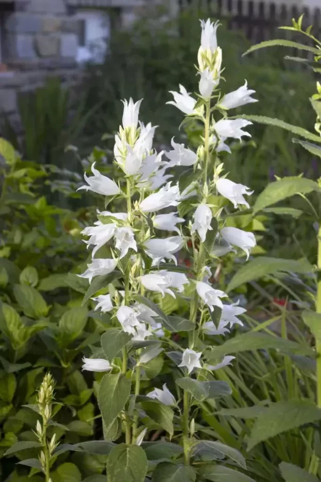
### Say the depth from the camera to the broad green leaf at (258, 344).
~45.0 inches

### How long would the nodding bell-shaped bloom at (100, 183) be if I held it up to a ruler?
~1.8 inches

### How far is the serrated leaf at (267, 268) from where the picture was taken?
~46.0 inches

